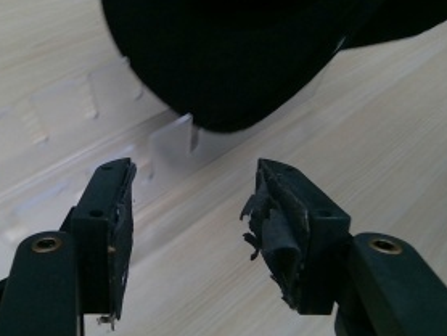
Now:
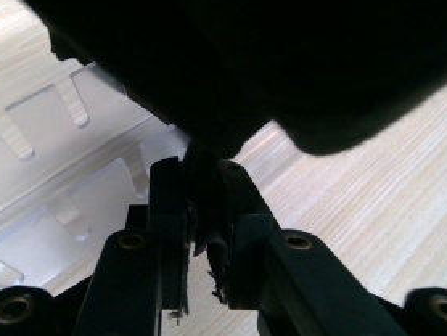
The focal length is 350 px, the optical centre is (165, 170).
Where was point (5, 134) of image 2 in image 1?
[26, 119]
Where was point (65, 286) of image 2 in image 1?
hidden
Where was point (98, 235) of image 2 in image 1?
hidden
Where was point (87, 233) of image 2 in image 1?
hidden
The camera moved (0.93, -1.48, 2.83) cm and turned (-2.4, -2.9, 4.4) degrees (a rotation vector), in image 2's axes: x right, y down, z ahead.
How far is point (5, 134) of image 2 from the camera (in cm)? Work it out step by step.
Same point in image 1: (26, 119)
Lens distortion: small
Corrected for the turn = (26, 119) rotated by (2.4, 2.9, -4.4) degrees = (41, 115)
Shift in x = 41 - 5 = 36 px
Pixels from centre = 41 - 165 = -124 px
Depth = (focal length × move right - pixels from centre × move ahead) / shift = (350 × 0.93 - (-124) × 2.83) / 36 = (325.5 - (-350.92)) / 36 = 676.42 / 36 = 18.8 cm
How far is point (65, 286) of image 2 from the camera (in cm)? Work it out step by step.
Same point in image 1: hidden, so can't triangulate
Depth by eye ≈ 19.5 cm
